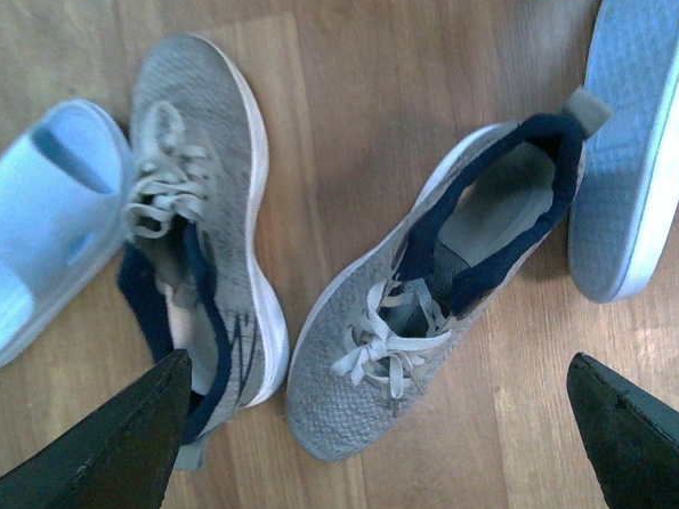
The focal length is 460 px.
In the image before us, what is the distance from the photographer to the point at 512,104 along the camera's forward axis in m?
0.326

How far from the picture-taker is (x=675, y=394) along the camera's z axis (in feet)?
1.039

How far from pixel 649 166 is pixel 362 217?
0.591 ft

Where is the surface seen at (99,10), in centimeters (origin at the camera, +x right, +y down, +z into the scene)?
(-18.7, -19.0, 35.7)

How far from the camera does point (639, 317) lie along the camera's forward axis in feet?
1.047

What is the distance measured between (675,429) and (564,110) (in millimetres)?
189

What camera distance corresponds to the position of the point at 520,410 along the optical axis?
0.330 meters

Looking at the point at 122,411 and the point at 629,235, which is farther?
the point at 629,235

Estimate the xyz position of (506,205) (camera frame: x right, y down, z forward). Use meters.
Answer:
(0.106, -0.031, 0.288)

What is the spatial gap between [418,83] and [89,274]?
289mm

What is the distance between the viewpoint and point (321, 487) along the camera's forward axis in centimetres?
35.0

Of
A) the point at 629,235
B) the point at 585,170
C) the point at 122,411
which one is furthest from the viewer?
the point at 585,170

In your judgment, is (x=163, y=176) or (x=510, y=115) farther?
(x=510, y=115)

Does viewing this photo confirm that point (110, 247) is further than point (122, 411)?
Yes

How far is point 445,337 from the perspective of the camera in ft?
0.795

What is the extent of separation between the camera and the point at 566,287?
1.067 feet

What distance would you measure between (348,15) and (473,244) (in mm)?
193

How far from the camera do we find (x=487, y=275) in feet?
0.744

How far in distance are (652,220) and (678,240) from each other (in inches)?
4.23

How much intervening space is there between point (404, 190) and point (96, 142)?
23.0cm

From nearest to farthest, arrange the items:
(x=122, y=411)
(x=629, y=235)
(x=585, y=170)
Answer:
(x=122, y=411) → (x=629, y=235) → (x=585, y=170)

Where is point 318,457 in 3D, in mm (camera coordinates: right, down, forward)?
(-14, 135, 300)

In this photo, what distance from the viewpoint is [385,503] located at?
0.344m
